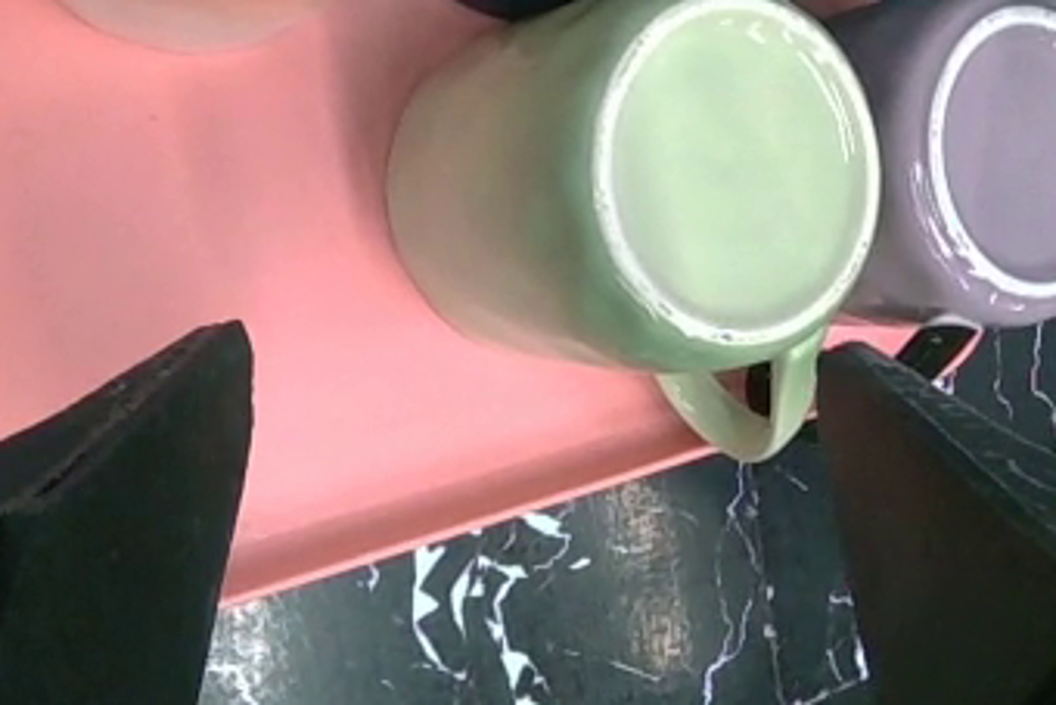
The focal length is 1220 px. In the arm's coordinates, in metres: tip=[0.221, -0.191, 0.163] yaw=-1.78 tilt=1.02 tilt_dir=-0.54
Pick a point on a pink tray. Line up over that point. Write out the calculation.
Pink tray: at (79, 194)
Spot straight below the gripper: (237, 323)
Offset right in the image ≈ -0.037 m
Offset up in the image ≈ 0.028 m
Image right, in the arm's axes = (cos(yaw), sin(yaw)) = (cos(-1.78), sin(-1.78)) = (-0.208, -0.978)
Image up, in the arm's axes = (-sin(yaw), cos(yaw)) = (0.978, -0.208)
Move = offset right · image right + offset up · image up = -0.037 · (-0.208, -0.978) + 0.028 · (0.978, -0.208) = (0.035, 0.030) m
Target = tip + move = (0.221, -0.191) + (0.035, 0.030) = (0.256, -0.161) m
Distance to move = √(0.035² + 0.030²) = 0.046 m
Lined up already (within 0.02 m)? 0.046 ≥ 0.02, so no
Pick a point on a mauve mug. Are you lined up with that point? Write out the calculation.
Mauve mug: at (998, 97)
Spot straight below the gripper: (237, 323)
Offset right in the image ≈ 0.152 m
Offset up in the image ≈ 0.056 m
Image right, in the arm's axes = (cos(yaw), sin(yaw)) = (cos(-1.78), sin(-1.78)) = (-0.208, -0.978)
Image up, in the arm's axes = (-sin(yaw), cos(yaw)) = (0.978, -0.208)
Move = offset right · image right + offset up · image up = 0.152 · (-0.208, -0.978) + 0.056 · (0.978, -0.208) = (0.023, -0.160) m
Target = tip + move = (0.221, -0.191) + (0.023, -0.160) = (0.244, -0.351) m
Distance to move = √(0.023² + (-0.160)²) = 0.162 m
Lined up (within 0.02 m)? 0.162 ≥ 0.02, so no
